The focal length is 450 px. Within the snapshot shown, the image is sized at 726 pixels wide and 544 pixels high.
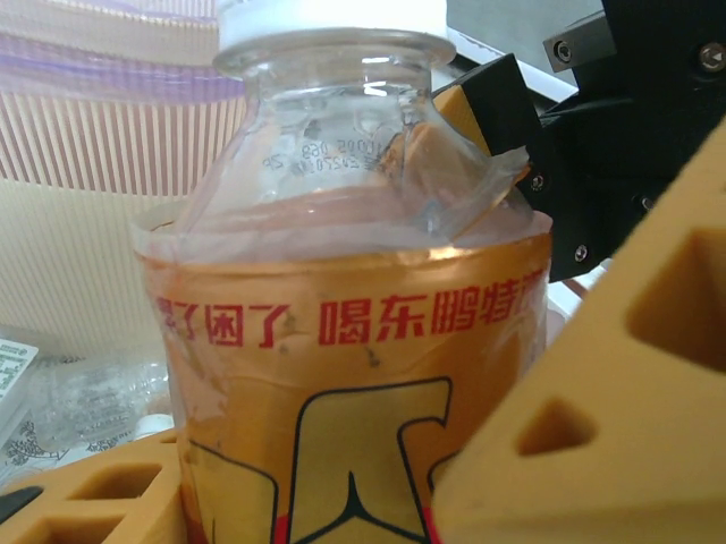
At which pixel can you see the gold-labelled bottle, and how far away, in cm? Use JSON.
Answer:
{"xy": [340, 374], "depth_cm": 4.8}

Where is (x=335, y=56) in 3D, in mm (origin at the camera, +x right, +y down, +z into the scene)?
(-3, -30, 61)

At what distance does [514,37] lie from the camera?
2.147ft

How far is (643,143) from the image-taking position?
4.15 inches

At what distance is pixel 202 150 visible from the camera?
0.260m

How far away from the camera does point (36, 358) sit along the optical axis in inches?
13.64

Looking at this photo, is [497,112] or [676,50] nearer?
[676,50]

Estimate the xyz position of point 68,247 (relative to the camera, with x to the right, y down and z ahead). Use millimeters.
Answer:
(-185, -16, 283)

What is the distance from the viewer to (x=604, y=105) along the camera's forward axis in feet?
0.362

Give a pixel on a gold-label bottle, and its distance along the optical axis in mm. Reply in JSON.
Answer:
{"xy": [340, 340], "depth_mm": 47}

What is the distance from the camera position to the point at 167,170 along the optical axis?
25.8 cm

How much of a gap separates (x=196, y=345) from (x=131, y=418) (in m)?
0.369

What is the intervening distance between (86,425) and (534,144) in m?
0.382

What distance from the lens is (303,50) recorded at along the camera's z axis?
2.42 inches

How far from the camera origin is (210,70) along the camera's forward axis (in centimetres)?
22.3

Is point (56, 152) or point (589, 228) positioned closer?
point (589, 228)

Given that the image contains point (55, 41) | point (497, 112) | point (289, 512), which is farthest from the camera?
point (55, 41)

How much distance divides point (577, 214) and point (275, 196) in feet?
0.354
